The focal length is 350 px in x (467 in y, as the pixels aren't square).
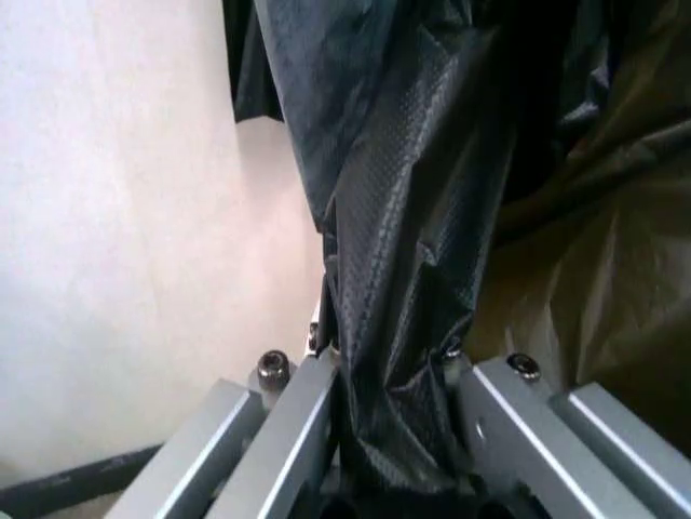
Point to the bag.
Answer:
[409,238]

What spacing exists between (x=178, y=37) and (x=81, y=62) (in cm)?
7.2

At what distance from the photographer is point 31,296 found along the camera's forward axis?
0.33m

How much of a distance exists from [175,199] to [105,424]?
27.0 cm

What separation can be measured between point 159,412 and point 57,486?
148mm

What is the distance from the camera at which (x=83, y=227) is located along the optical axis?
317mm

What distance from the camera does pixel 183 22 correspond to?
26.4cm

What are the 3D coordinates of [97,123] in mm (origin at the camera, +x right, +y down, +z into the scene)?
(-202, -85, 280)

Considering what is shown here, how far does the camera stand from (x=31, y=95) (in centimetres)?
25.8

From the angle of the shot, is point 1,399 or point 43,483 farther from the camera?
point 43,483

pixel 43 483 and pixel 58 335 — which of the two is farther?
pixel 43 483

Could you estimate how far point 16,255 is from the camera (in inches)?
12.24

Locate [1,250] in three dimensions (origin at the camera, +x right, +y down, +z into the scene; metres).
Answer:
(-0.305, -0.009, 0.305)

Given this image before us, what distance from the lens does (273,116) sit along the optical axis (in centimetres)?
30.0

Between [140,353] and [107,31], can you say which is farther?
[140,353]

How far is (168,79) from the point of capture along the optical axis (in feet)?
0.92

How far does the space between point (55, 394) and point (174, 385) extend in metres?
0.12

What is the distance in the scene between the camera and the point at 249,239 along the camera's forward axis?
377 millimetres
